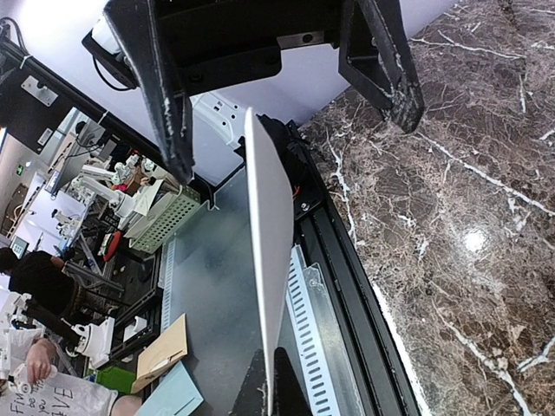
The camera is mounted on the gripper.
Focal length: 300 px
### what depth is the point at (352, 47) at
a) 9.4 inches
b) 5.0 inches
b

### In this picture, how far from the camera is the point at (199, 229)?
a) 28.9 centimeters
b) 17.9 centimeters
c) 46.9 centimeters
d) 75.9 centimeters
d

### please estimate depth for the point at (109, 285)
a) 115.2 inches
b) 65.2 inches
a

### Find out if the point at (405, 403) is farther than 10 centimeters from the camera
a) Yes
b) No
a

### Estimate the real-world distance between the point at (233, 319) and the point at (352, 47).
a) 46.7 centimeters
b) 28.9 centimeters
a

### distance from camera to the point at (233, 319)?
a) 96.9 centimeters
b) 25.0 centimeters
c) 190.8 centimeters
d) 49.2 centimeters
d

